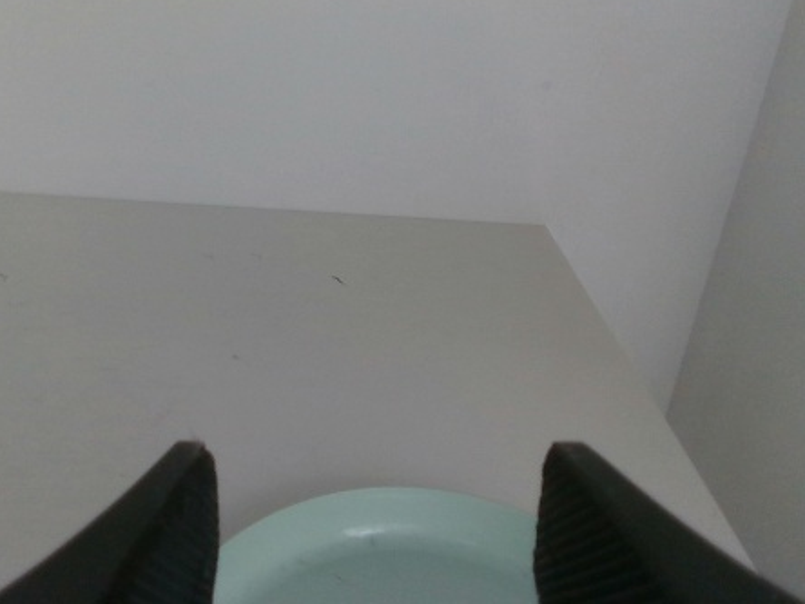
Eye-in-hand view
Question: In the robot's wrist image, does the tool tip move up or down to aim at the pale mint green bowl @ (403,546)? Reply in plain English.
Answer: To be aimed dead at the pale mint green bowl @ (403,546), I should move in my camera view down.

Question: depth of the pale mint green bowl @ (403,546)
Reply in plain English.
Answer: Looking through the camera, the pale mint green bowl @ (403,546) is about 13.0 in away.

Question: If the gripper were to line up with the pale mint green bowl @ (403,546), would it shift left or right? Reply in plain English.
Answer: To grasp the pale mint green bowl @ (403,546), the jaws have to slide right.

